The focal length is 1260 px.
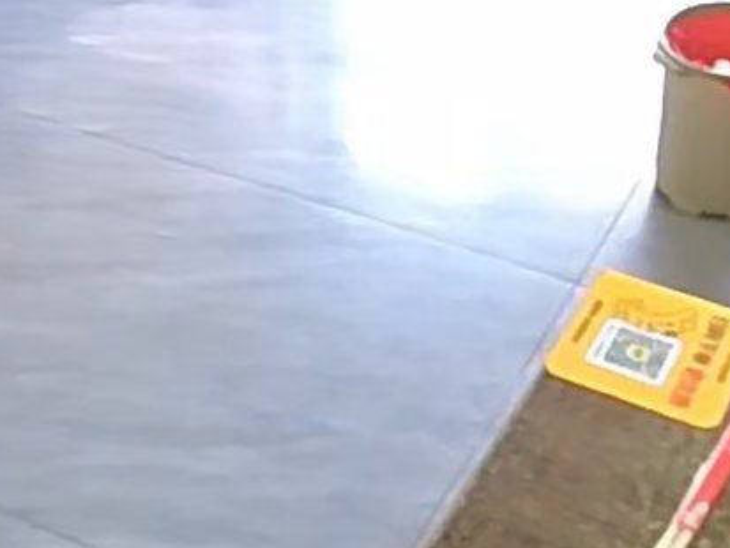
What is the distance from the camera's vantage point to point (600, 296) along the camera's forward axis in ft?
2.418

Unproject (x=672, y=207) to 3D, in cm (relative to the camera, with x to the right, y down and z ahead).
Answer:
(53.3, -11.5, 215.3)

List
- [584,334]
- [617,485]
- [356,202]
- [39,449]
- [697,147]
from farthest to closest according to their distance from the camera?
1. [356,202]
2. [697,147]
3. [39,449]
4. [584,334]
5. [617,485]

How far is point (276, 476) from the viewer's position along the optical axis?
169.0cm

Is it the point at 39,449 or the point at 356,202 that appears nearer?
the point at 39,449

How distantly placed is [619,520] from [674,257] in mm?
1625

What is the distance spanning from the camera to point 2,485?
1.692 m

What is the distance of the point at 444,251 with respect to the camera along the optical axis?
7.129 ft

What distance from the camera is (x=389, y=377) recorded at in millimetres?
1897

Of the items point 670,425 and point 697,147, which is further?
point 697,147

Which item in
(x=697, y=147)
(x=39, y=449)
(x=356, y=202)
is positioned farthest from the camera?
(x=356, y=202)

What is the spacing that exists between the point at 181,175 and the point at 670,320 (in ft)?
5.981

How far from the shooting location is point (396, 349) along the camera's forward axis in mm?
1954

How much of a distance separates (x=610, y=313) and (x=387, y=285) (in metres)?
1.377

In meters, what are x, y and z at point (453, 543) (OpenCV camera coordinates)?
(0.042, 0.128, 0.598)

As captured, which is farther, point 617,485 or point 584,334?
point 584,334

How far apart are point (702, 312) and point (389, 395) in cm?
115.1

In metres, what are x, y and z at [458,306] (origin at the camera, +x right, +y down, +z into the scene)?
(0.152, 0.053, 2.036)

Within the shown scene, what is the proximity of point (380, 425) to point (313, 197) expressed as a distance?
26.47 inches

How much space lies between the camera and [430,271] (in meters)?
2.139

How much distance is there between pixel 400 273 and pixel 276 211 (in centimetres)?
29.8

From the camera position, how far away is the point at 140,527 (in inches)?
63.46

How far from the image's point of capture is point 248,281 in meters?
2.110
